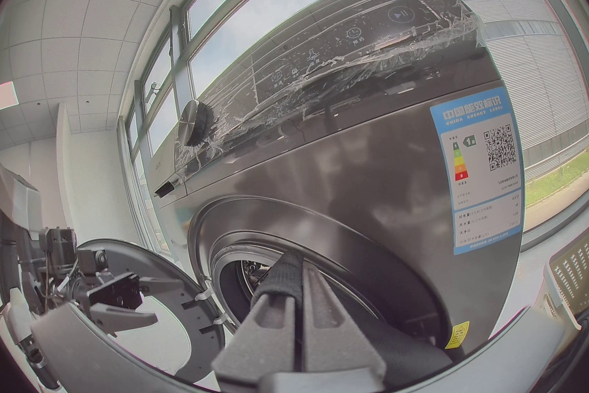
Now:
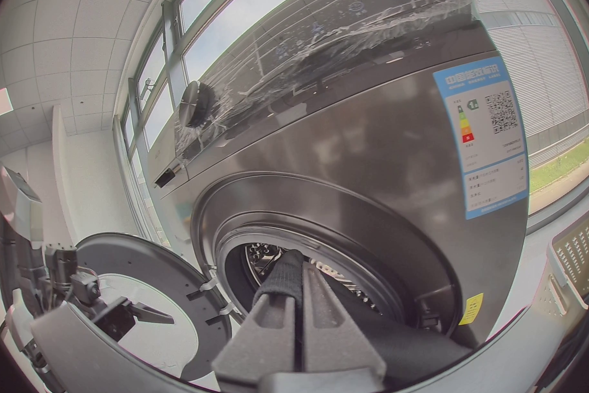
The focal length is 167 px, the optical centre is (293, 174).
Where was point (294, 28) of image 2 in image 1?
[290, 55]
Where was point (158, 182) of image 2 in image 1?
[157, 192]
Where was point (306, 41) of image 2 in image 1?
[301, 70]
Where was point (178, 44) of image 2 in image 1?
[184, 50]
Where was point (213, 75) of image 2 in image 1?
[212, 95]
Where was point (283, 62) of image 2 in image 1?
[278, 91]
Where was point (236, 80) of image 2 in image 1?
[232, 104]
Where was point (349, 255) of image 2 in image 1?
[338, 280]
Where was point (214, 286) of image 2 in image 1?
[209, 296]
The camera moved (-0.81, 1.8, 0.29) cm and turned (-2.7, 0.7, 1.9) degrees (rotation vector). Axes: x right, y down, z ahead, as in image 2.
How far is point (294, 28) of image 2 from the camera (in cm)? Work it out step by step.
In image 1: (290, 55)
Lens distortion: too large to triangulate
Depth by eye: about 11.3 cm
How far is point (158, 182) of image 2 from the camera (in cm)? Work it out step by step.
In image 1: (157, 192)
Lens distortion: too large to triangulate
Depth by eye: about 30.4 cm
